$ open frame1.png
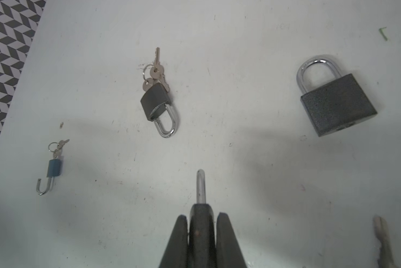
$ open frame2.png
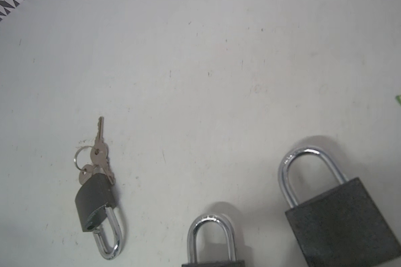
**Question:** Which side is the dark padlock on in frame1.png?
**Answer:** right

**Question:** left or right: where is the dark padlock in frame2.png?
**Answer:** left

